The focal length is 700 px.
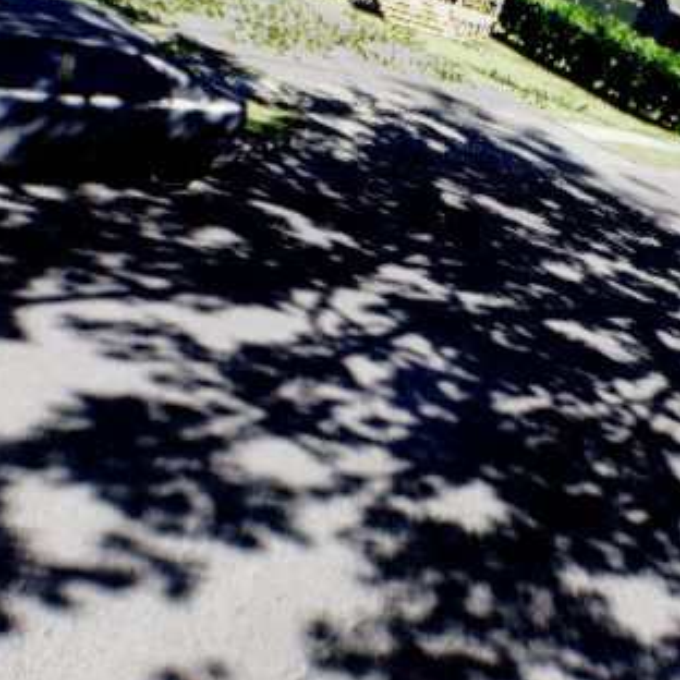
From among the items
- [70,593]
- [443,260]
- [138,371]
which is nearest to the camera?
[70,593]

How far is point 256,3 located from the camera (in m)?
19.1

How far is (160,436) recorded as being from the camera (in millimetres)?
5566

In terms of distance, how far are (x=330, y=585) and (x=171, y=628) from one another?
1.00 meters

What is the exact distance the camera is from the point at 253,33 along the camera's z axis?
53.1 feet

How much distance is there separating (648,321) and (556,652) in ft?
20.8

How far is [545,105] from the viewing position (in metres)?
21.5

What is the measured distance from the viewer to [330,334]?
722cm

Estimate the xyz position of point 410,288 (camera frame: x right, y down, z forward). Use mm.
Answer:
(900, -657, 8482)

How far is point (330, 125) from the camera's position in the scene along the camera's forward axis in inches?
489

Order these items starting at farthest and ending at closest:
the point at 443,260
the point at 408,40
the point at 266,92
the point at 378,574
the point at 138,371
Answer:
the point at 408,40, the point at 266,92, the point at 443,260, the point at 138,371, the point at 378,574

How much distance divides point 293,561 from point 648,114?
29855 mm

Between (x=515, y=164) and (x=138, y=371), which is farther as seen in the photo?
(x=515, y=164)

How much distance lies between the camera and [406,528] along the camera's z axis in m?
5.47

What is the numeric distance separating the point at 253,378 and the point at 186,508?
150cm

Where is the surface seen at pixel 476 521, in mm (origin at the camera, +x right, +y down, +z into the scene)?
(1130, 1426, 5718)

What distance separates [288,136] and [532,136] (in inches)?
331

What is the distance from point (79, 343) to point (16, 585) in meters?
2.16

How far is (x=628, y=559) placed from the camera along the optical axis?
19.2 feet

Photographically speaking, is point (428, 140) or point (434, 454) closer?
point (434, 454)

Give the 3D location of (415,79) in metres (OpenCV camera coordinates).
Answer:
(2.03, -7.06, 18.03)

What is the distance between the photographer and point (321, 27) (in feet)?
63.7
